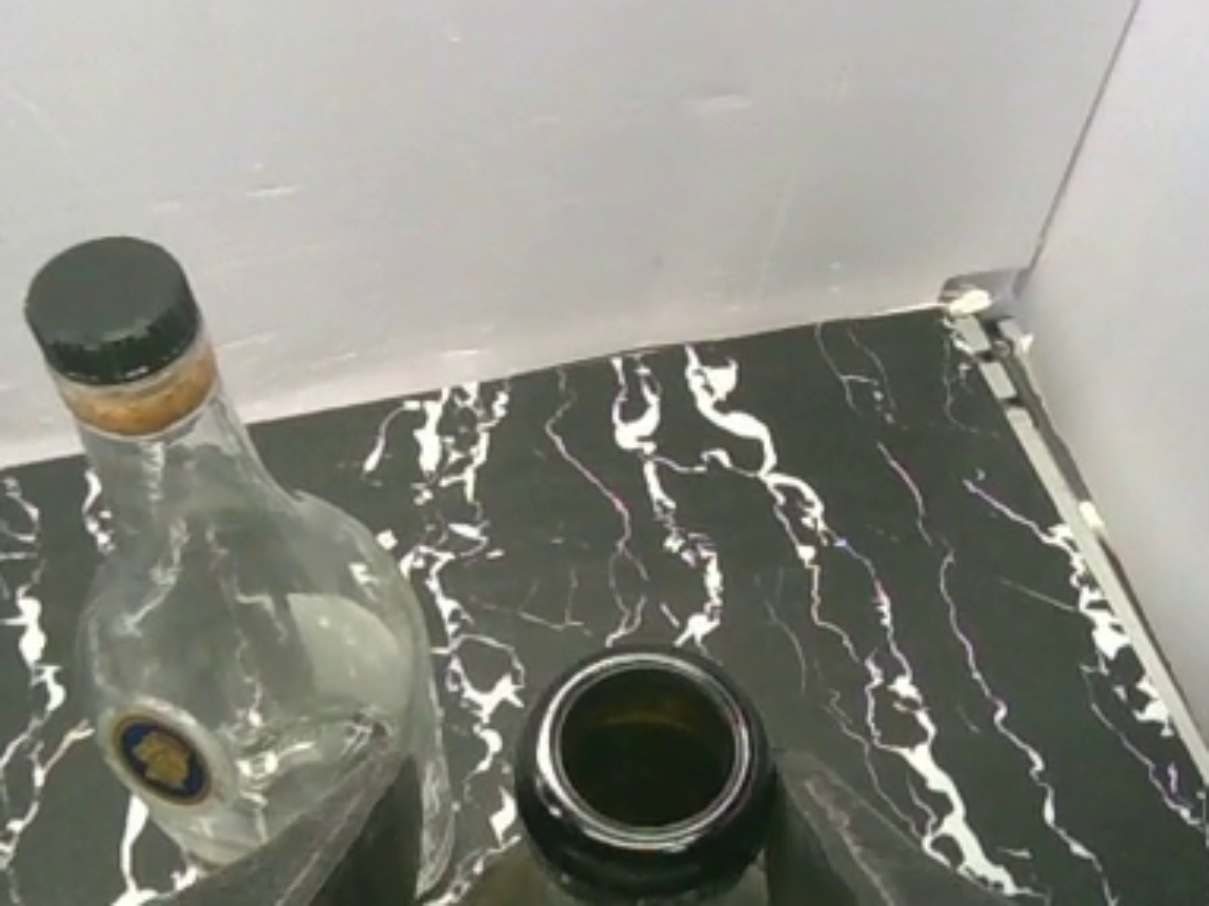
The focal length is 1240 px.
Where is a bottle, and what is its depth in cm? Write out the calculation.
Pixel: (254, 626)
Edges: (92, 592), (380, 549)
Size in the image = √((380 − 92)² + (592 − 549)²) = 291 px
True size ≈ 6.9 cm
Distance = focal length × true size / size in the image = 1240 × 6.9 / 291 = 29.4 cm
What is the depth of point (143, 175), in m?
0.436
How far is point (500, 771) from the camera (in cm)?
44.9
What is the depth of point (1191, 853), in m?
0.438
